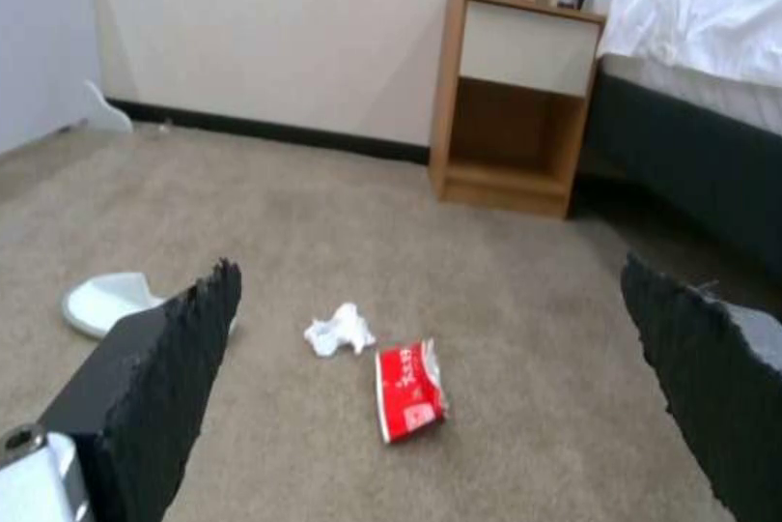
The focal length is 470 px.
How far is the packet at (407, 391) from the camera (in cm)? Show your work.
Real size ≈ 9.5 cm
Opposite edges: (376, 397), (442, 385)
Size in the image = √((442 - 376)² + (397 - 385)²) = 67 px
Distance = focal length × real size / size in the image = 470 × 9.5 / 67 = 66.6 cm
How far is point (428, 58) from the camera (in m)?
1.543
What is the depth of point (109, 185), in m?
1.130
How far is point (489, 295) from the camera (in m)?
0.967
